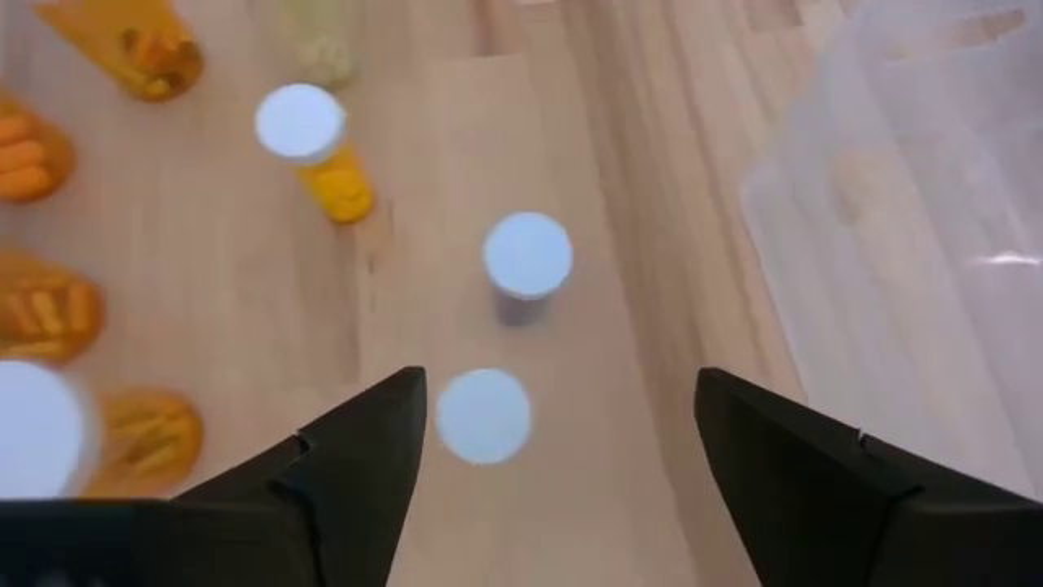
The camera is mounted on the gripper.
If the white cap located at (302, 116) were pushed straight toward the narrow orange bottle located at (127, 33), which way would it move from the camera's view, left or right?
a. left b. right
Answer: a. left
If the narrow orange bottle located at (127, 33) slid into the white cap located at (302, 116), which way would the white cap located at (302, 116) get knocked from the camera's view, right or left?
a. left b. right
Answer: b. right
